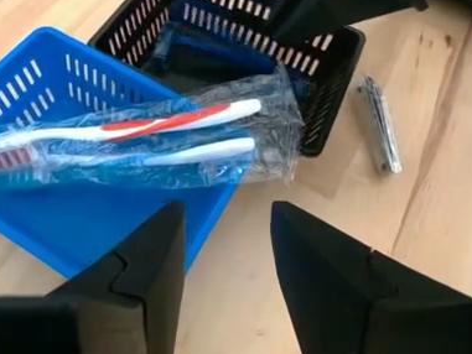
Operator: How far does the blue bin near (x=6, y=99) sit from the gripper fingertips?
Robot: 186 millimetres
